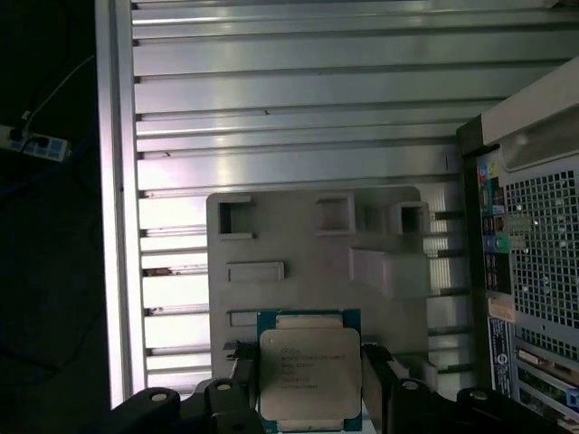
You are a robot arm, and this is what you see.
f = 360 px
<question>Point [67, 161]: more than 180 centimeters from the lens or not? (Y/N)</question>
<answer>N</answer>
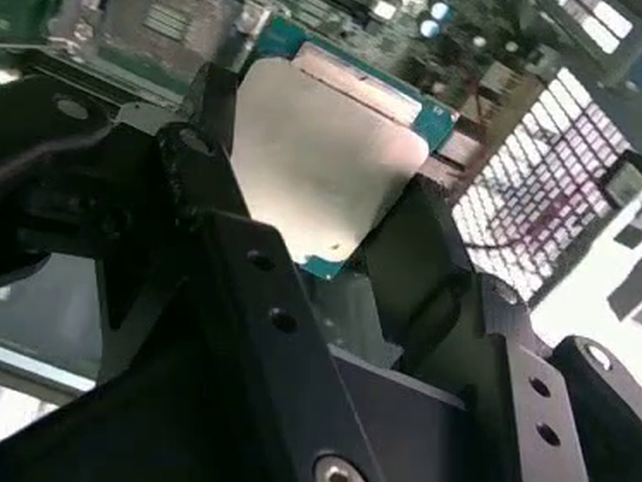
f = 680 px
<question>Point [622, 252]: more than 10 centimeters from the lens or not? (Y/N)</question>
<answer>Y</answer>
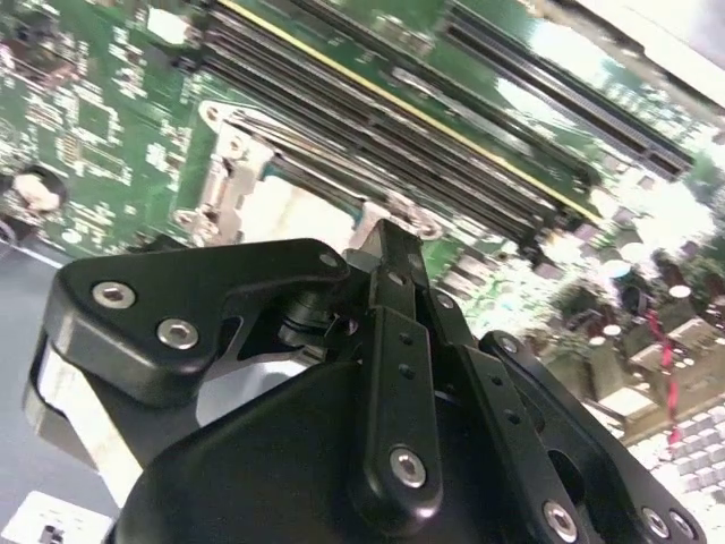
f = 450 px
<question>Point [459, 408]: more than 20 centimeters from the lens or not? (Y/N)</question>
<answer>N</answer>
